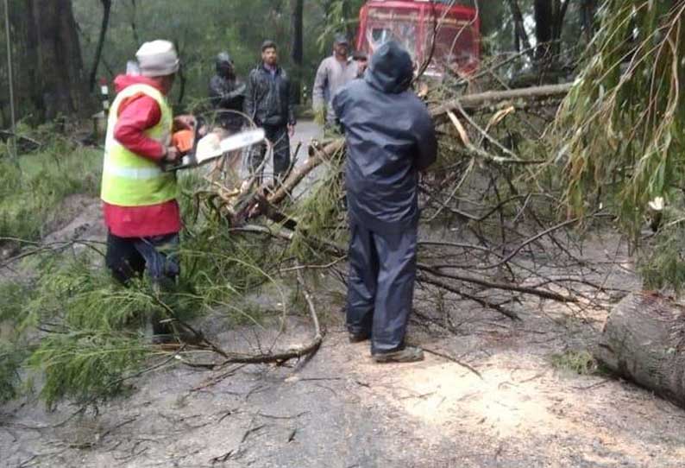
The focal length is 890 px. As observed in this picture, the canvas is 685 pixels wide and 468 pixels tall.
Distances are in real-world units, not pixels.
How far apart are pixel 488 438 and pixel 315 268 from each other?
7.02ft

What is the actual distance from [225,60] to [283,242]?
4.39 meters

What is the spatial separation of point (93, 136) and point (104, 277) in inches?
280

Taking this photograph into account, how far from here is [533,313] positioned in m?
5.87

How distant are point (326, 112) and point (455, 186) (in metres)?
1.30

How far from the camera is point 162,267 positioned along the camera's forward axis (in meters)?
5.25

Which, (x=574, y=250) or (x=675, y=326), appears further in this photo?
(x=574, y=250)

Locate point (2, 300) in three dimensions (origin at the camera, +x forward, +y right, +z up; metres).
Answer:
(5.34, -2.05, -0.40)

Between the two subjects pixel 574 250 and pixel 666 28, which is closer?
pixel 666 28

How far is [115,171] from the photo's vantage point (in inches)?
204

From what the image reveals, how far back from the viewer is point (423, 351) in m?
5.16

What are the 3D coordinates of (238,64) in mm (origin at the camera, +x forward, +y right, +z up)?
(30953, -3621, 5906)

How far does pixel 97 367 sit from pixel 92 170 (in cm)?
588

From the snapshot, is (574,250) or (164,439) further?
(574,250)

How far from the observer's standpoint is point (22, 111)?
20297 mm

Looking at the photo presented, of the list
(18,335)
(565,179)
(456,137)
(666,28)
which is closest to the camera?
(666,28)

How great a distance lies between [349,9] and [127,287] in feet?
20.9

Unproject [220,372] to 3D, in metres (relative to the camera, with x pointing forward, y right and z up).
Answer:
(4.91, -0.67, -0.77)

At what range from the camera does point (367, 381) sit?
4789 millimetres

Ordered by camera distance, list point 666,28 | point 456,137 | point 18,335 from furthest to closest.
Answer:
point 456,137 > point 18,335 > point 666,28

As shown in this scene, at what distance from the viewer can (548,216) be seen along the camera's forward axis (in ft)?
21.2

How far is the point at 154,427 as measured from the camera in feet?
14.0

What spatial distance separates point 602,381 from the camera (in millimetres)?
4668
